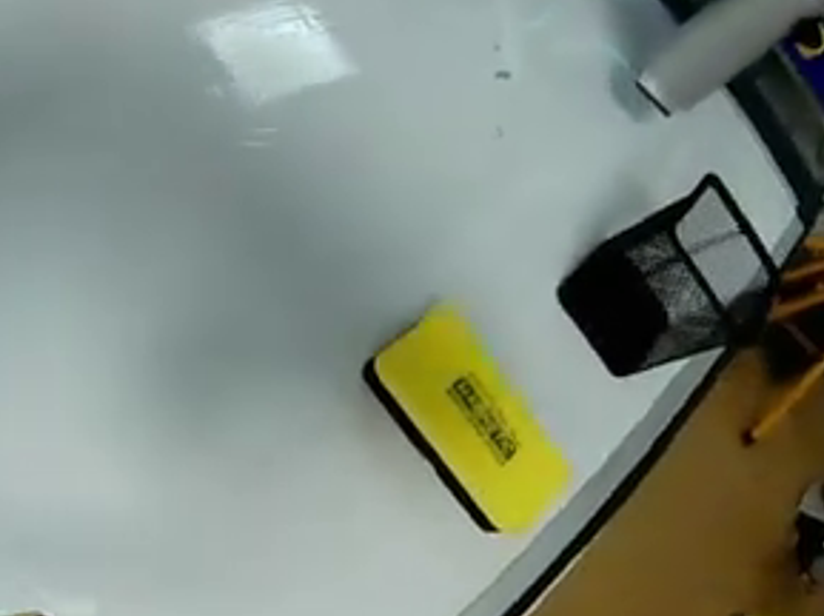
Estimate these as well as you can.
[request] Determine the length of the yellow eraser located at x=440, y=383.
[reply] 10.9 cm
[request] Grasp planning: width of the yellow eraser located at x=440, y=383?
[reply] 5.3 cm
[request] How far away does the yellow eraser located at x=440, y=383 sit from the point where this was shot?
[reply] 27.4 cm
